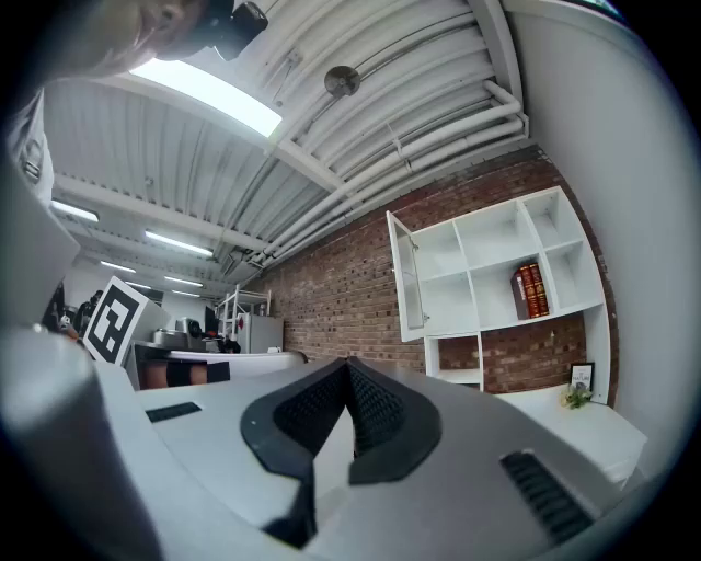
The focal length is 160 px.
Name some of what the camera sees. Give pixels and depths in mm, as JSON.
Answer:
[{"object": "door", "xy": [403, 278], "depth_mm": 776}]

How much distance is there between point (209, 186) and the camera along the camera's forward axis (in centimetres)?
153.9

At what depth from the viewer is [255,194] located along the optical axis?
71.49 inches

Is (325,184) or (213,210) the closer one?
(325,184)

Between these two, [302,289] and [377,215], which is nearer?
[377,215]

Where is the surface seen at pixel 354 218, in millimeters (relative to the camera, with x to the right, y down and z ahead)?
(36, -714, 1887)

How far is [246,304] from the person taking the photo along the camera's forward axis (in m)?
2.936

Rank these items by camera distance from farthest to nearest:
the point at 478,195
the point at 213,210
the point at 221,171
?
the point at 213,210
the point at 221,171
the point at 478,195

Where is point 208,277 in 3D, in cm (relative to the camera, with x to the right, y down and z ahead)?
(-415.4, -3.3, 394.3)

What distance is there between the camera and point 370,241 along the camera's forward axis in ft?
5.458

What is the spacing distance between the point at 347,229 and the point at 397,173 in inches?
34.51

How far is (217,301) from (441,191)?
6.213 meters

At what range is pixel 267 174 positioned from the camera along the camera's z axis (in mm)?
1571

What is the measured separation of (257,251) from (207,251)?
0.891 meters

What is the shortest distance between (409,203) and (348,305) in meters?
1.169

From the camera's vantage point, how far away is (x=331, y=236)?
211.7 cm

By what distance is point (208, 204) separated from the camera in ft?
5.918

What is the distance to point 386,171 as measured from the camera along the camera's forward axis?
4.353 ft
